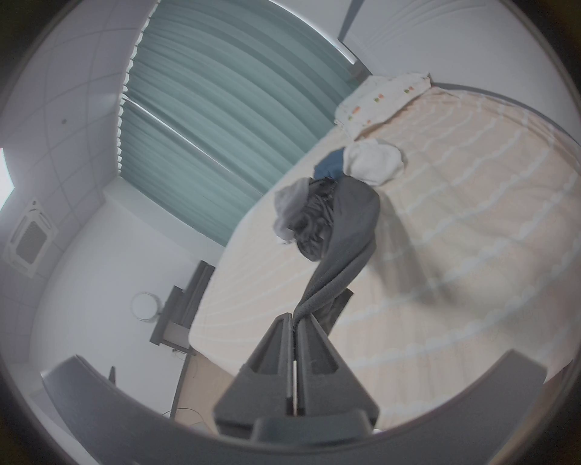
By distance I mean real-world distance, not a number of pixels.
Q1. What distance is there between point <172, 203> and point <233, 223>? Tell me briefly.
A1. Around 1.21 m, point to point.

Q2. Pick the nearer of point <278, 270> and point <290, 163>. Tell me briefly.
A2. Point <278, 270>, it seems.

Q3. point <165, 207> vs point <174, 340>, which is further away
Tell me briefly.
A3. Point <165, 207>.

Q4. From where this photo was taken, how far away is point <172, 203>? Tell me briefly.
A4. Approximately 2.36 m.

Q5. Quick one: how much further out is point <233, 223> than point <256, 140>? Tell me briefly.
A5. Depth difference is 1.01 m.

